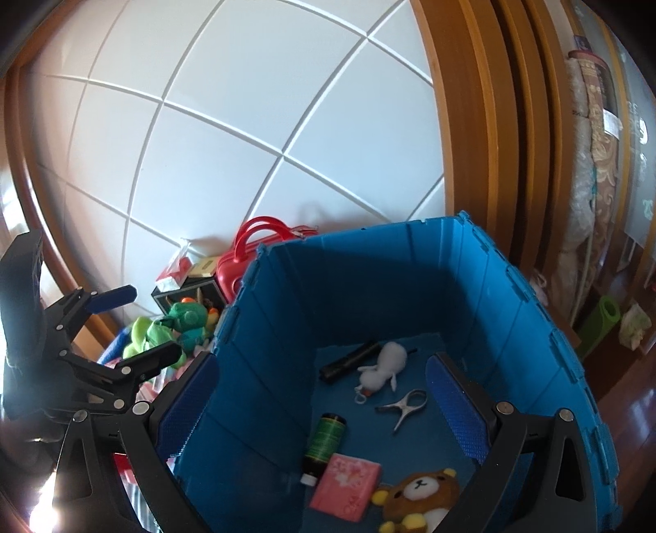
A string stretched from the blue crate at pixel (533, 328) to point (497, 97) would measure 0.471 m.
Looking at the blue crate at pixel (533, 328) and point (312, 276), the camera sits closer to the blue crate at pixel (533, 328).
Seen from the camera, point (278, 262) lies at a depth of 0.476 m.
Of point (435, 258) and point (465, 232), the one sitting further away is point (435, 258).
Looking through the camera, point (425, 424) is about 0.383 m away.
